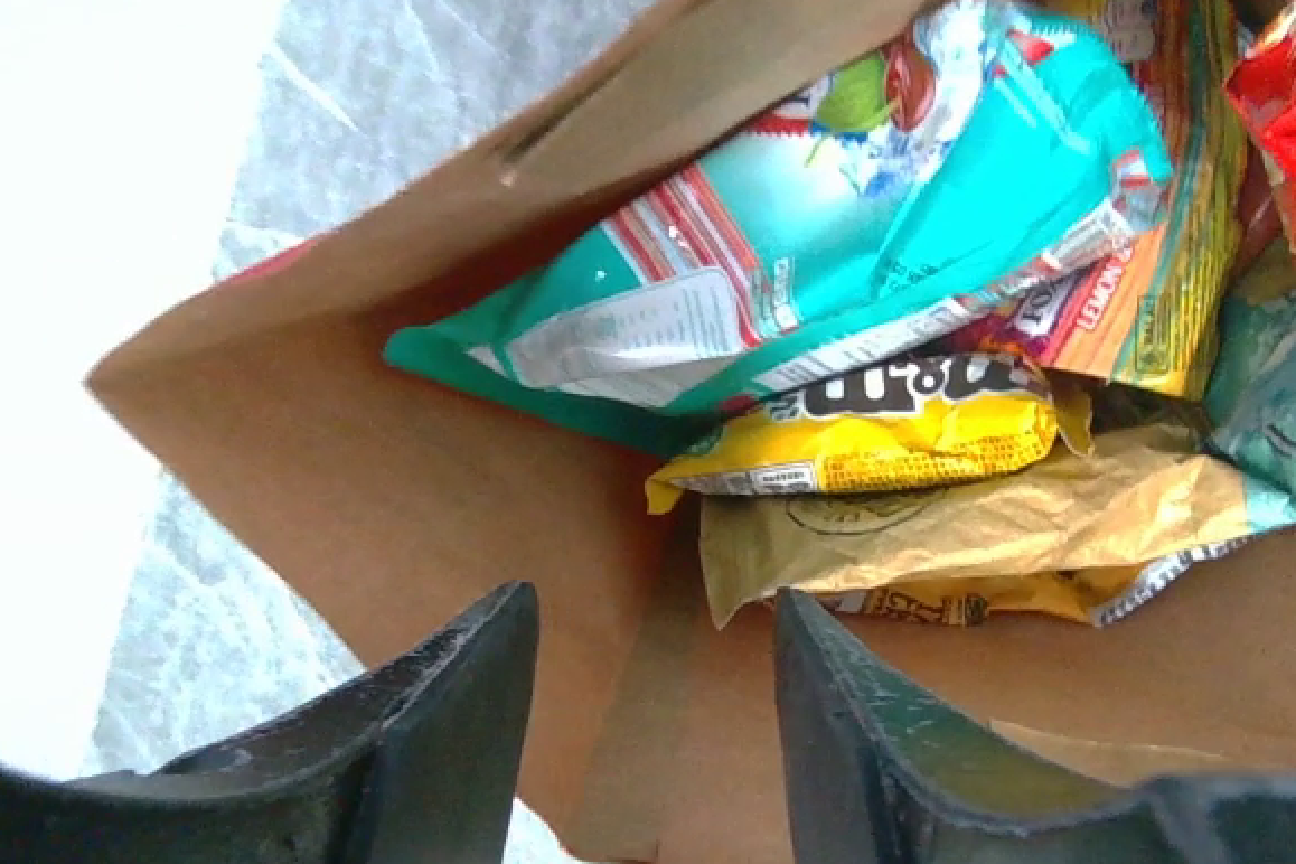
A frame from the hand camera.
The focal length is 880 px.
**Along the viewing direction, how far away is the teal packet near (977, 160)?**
16.7 centimeters

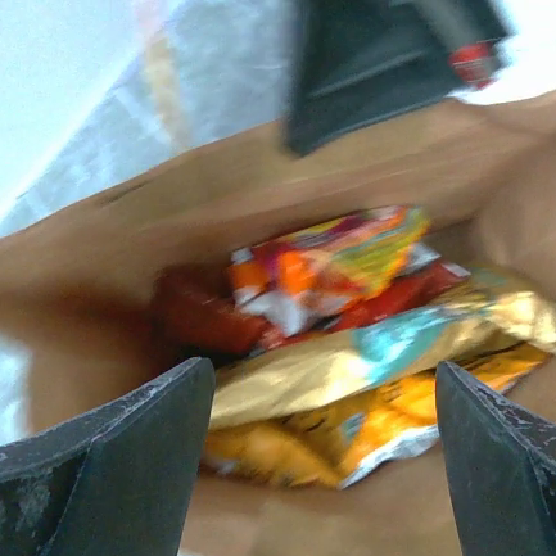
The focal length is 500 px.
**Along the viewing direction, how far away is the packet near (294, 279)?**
29.7 centimeters

